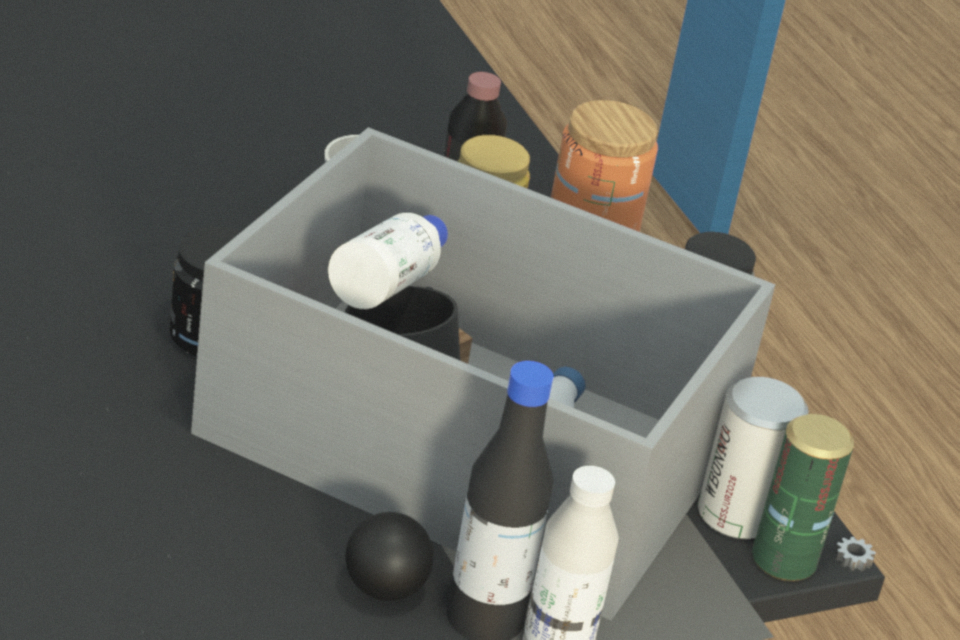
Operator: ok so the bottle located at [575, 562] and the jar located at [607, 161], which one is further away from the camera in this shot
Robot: the jar
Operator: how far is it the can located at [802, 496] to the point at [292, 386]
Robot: 0.40 metres
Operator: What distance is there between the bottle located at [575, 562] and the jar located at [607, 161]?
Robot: 0.53 metres
